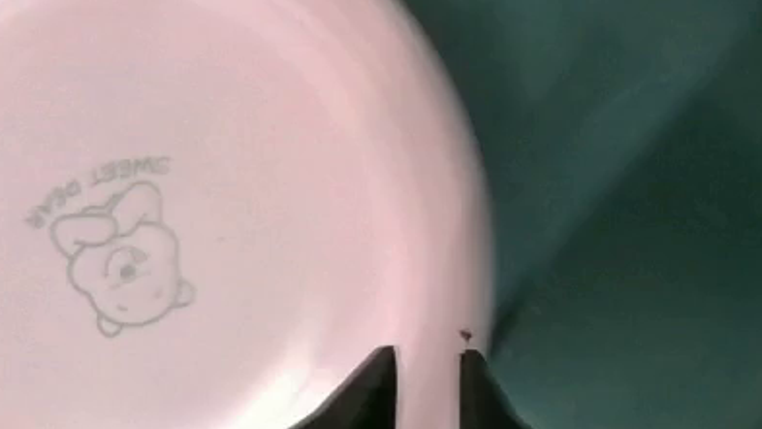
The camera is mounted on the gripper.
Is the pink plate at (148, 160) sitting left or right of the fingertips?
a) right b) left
b
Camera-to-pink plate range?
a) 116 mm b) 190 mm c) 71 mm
b
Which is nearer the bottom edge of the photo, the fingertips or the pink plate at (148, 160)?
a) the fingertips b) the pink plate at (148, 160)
a
